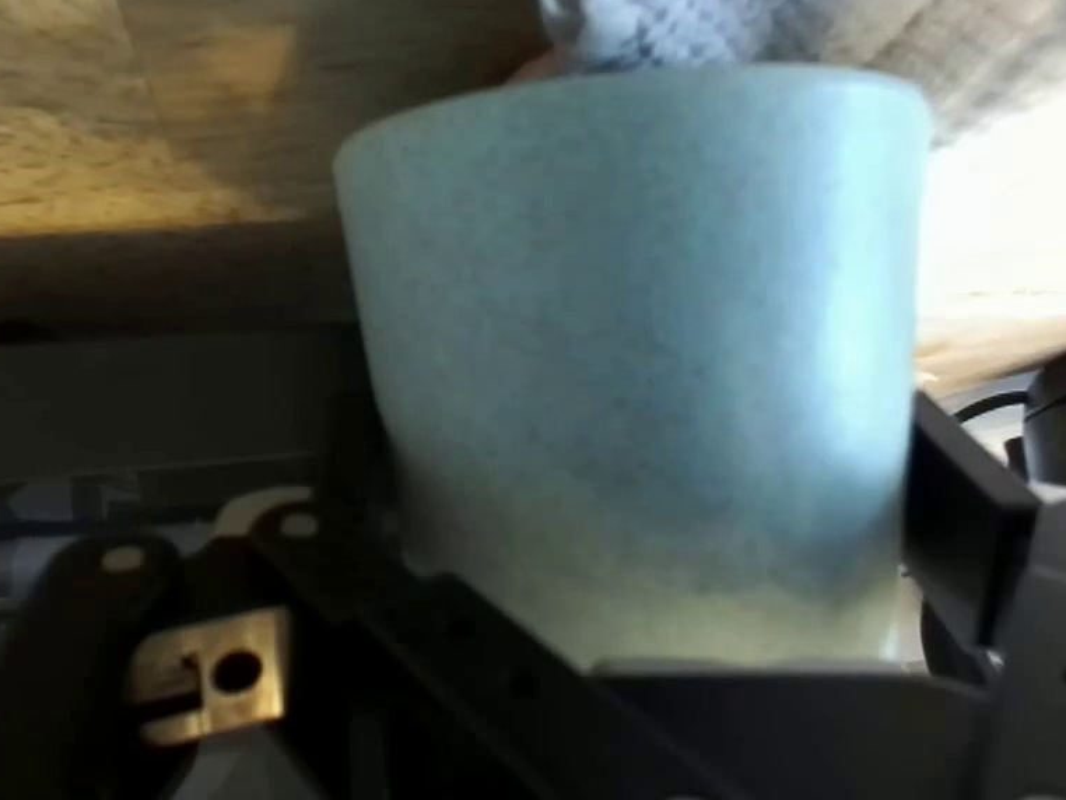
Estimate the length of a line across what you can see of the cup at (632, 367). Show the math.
Actual size ≈ 7.1 cm
Endpoints: (370, 369), (911, 365)
Apparent size = √((911 - 370)² + (369 - 365)²) = 541 px
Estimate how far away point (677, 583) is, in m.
0.125
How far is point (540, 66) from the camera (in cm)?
15.5
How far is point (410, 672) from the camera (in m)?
0.087
